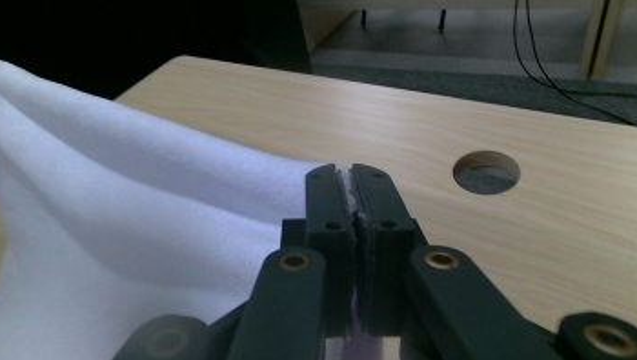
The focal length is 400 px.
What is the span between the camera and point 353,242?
83 mm

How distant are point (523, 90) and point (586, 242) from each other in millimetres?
1274

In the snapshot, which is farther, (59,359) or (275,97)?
(275,97)

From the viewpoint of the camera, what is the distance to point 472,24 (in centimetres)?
172.6

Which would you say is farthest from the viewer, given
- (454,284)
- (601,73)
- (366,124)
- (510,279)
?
(601,73)

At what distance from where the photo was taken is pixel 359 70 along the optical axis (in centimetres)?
173.4

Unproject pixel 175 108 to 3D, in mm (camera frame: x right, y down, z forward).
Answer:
(-194, -97, 529)

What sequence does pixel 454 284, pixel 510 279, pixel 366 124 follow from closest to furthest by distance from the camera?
pixel 454 284, pixel 510 279, pixel 366 124

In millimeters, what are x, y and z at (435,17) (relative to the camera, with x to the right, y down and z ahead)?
(551, -767, 1858)

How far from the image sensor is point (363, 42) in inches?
74.54

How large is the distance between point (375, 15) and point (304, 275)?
7.171 ft

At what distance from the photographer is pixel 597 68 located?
1.272 metres

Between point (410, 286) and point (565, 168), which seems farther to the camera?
point (565, 168)

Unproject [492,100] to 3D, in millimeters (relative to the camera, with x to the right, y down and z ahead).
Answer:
(595, -272, 1365)

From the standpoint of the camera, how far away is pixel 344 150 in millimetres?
377

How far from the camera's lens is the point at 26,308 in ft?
0.942

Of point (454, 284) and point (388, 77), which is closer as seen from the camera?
point (454, 284)

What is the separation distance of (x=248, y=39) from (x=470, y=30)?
95.6 cm

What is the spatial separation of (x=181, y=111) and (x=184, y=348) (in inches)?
19.98

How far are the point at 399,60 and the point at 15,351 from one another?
1.648 meters

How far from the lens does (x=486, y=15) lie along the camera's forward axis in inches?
68.59

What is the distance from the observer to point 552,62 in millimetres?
1406

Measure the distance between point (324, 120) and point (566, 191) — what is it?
0.228m
